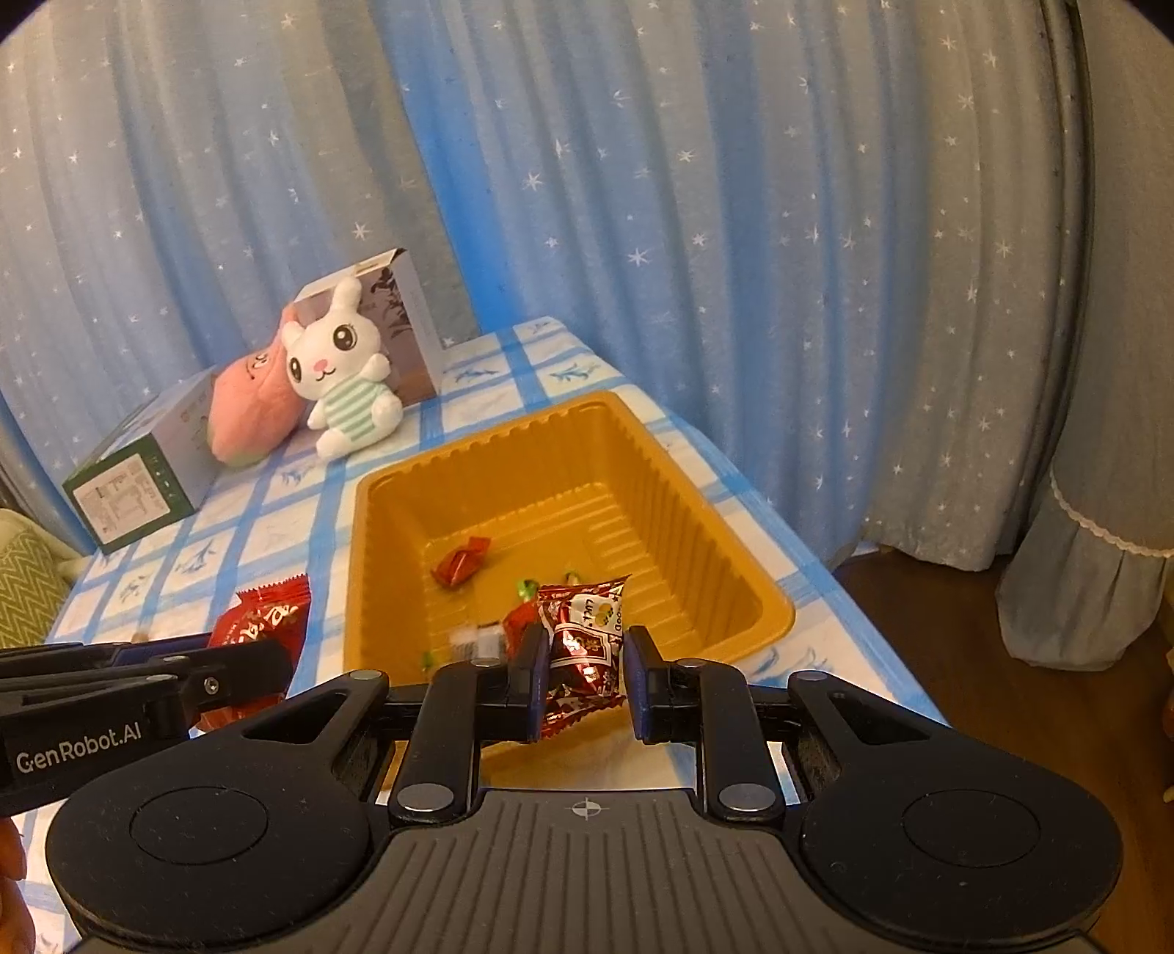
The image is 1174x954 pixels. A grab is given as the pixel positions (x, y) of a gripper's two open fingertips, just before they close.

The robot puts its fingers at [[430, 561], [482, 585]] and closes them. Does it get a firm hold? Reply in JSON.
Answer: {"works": false, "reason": "blocked"}

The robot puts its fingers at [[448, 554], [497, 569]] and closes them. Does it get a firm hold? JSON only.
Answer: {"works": true}

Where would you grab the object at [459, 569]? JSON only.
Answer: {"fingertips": [[455, 541], [475, 599]]}

